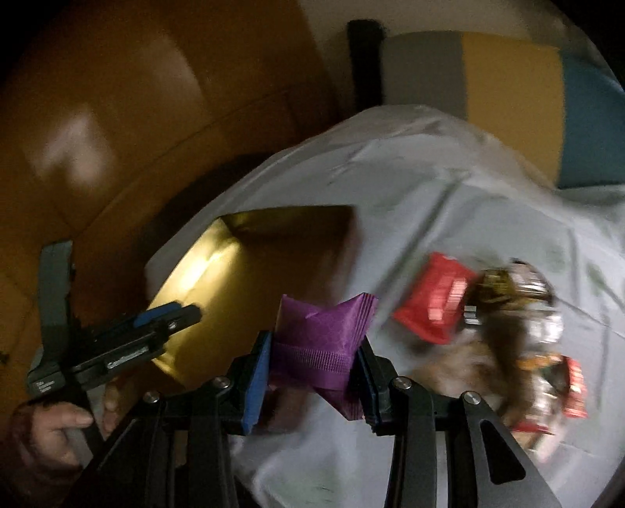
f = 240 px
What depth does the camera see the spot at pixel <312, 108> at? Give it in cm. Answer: 114.8 cm
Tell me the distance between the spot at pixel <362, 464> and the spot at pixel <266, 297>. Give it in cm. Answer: 23.2 cm
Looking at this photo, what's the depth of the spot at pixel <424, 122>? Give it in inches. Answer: 24.1 in
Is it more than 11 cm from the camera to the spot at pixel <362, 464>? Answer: Yes
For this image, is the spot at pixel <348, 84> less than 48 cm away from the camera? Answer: No
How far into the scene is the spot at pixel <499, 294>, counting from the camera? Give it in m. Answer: 0.191 m
